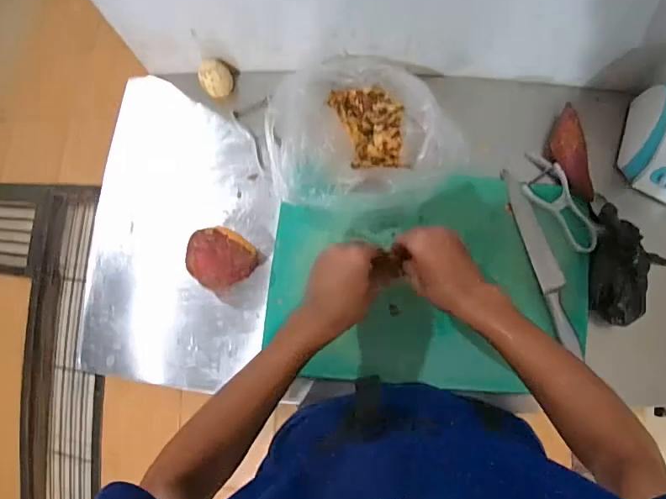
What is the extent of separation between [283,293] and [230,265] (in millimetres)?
81

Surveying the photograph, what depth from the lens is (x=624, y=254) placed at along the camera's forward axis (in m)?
0.63

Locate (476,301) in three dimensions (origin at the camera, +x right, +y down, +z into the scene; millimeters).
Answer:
(156, 57, 545)

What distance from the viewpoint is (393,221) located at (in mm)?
709

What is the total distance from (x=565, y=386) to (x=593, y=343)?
430 mm

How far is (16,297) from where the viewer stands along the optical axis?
62.53 inches

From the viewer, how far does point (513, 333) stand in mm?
513

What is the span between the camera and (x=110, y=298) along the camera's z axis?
2.423 feet

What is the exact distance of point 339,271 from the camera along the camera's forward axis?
22.41 inches

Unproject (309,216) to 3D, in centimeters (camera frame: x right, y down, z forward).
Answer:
(-3.2, -4.6, 71.8)

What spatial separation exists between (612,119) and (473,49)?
0.28m

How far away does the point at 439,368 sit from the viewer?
2.225 feet

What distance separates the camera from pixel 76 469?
1.46 m

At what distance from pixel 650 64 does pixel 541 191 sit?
0.926 feet

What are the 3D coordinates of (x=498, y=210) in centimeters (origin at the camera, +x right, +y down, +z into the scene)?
(23.6, -5.4, 70.9)

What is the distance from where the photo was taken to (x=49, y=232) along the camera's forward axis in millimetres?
1646
